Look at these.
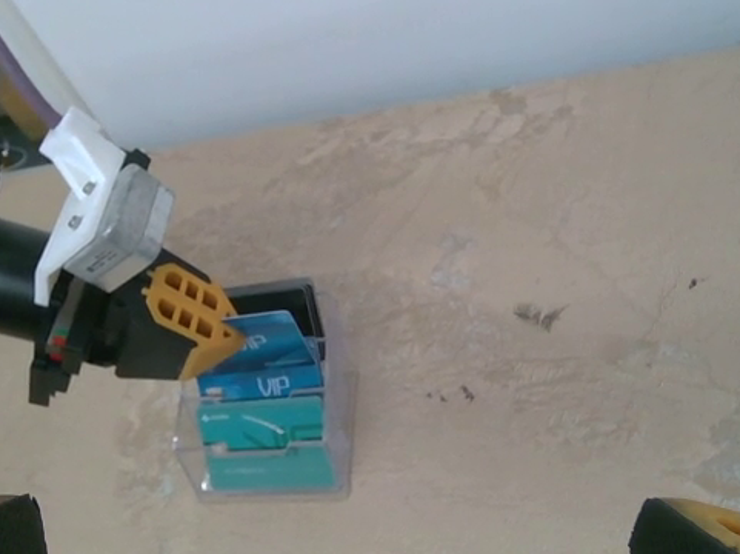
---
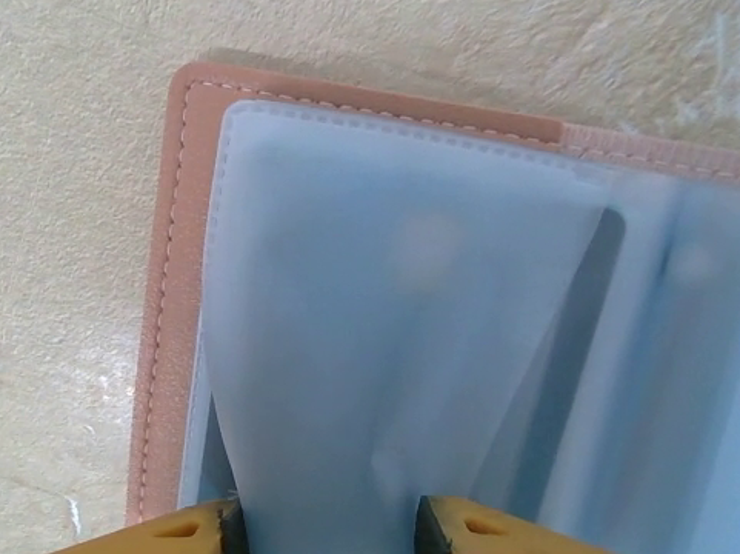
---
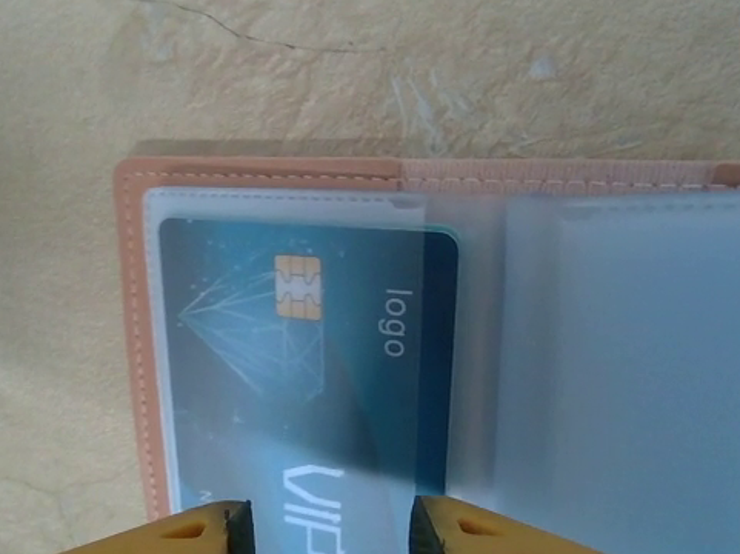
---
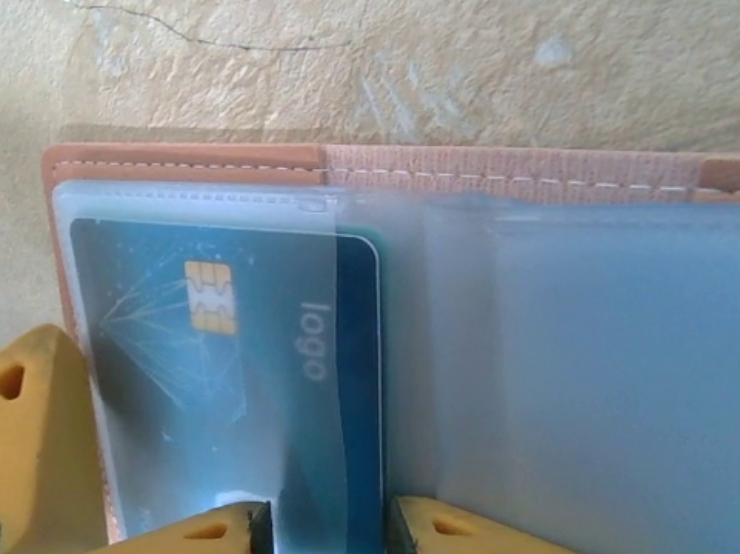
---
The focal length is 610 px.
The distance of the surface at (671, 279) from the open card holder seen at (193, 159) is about 69mm.
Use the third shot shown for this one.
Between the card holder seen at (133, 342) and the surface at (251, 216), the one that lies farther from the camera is the card holder seen at (133, 342).
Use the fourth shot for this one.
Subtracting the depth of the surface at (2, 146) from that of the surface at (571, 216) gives -51mm.
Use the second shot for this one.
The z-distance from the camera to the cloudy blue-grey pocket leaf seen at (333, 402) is 94mm.
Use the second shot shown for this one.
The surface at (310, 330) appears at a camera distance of 93mm.
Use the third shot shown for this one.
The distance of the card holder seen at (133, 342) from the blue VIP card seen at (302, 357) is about 46mm.
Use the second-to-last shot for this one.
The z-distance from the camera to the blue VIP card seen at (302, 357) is 108mm.
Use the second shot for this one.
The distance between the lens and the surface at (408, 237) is 90mm.
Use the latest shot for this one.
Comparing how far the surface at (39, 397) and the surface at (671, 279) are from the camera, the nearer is the surface at (671, 279).
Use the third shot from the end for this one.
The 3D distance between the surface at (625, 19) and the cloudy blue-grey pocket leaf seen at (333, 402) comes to 70mm.
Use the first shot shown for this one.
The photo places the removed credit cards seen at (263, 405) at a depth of 371mm.
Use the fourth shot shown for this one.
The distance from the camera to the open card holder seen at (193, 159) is 95mm.
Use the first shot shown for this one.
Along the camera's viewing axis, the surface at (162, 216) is 255mm out.
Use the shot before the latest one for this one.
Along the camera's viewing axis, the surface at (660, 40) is 87mm out.
